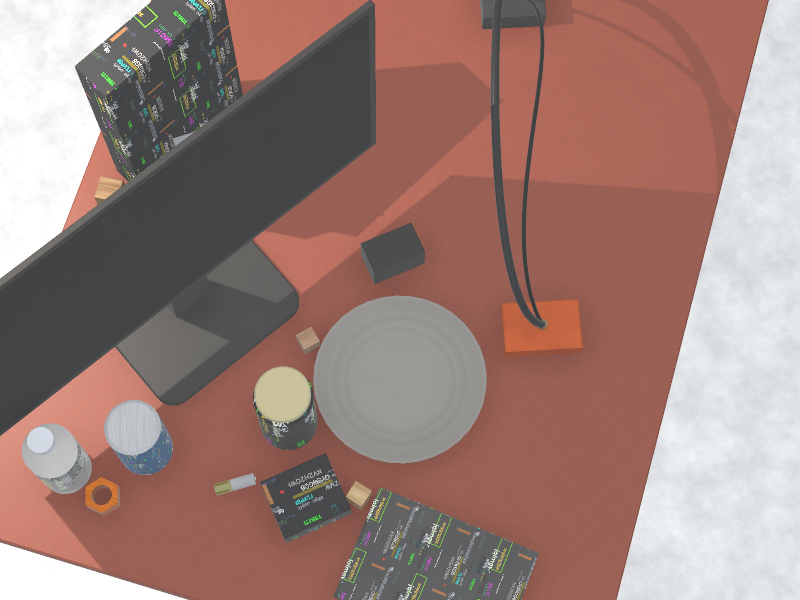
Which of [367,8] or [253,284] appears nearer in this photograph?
[367,8]

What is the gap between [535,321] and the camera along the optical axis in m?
1.98

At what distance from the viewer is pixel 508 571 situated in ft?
6.36

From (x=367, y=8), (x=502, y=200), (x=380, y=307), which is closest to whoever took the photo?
(x=367, y=8)

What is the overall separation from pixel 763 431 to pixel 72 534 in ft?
4.61

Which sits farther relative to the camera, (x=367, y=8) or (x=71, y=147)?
(x=71, y=147)

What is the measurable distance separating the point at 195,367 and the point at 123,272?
0.28 metres

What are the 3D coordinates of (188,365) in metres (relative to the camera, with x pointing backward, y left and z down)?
(-2.017, 0.263, 0.082)

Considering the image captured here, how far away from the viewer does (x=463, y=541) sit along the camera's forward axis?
1.95m

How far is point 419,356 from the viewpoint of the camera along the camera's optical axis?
6.660 feet

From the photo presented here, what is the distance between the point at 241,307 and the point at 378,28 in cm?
43.2

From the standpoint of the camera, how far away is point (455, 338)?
2.03 meters

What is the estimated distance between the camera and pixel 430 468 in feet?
6.53

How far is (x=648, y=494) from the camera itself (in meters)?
2.86

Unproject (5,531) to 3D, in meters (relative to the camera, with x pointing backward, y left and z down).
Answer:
(-1.962, 0.478, 0.280)

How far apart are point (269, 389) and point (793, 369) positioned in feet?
4.50

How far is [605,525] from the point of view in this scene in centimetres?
197.2

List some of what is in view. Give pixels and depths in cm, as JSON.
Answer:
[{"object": "box", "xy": [160, 79], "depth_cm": 187.4}, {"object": "bottle", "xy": [56, 458], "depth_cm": 185.7}]
